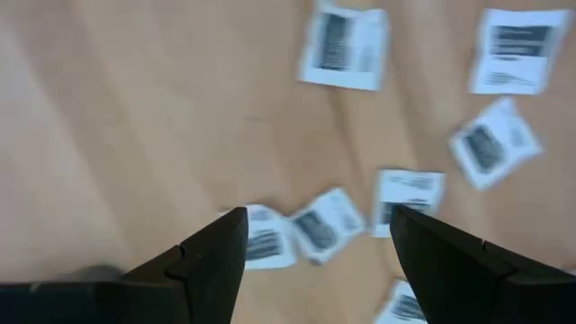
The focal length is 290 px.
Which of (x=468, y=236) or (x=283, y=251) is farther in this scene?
(x=283, y=251)

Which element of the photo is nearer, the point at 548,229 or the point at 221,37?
the point at 221,37

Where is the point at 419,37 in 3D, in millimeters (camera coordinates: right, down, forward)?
(88, -87, 198)

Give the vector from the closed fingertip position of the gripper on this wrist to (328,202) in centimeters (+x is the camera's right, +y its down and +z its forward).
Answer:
(1.9, 0.9, 11.4)

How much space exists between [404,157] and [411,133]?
0.71 inches

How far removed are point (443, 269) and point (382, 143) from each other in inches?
5.85

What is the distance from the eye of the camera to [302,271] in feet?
0.78

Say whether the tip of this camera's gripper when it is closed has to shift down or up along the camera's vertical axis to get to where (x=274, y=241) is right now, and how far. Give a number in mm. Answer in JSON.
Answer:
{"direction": "down", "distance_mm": 42}

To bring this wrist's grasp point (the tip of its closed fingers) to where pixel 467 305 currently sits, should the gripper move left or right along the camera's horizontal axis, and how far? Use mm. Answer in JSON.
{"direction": "right", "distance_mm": 31}

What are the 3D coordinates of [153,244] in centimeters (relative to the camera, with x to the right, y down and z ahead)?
(-10.9, 6.3, 23.0)

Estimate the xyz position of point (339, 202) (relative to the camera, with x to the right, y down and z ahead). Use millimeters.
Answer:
(38, 29, 224)

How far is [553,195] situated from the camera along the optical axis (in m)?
0.23

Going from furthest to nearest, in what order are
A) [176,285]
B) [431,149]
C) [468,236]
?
1. [431,149]
2. [468,236]
3. [176,285]

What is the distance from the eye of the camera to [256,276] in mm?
239

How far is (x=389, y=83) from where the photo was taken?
0.671 feet

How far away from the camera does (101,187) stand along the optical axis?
21.8 centimetres

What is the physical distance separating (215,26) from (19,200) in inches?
7.80

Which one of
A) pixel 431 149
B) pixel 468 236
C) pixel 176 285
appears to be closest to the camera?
pixel 176 285

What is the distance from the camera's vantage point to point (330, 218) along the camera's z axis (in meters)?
0.23

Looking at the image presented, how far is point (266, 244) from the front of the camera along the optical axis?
0.23 meters

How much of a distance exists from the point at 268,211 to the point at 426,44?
0.538 ft

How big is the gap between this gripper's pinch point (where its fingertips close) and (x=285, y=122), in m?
0.11

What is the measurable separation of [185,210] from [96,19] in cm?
14.3

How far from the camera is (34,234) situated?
0.742 feet

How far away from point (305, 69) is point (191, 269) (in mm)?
166

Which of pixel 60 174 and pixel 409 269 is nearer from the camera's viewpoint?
pixel 409 269

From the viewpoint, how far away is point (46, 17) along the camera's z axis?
0.19 meters
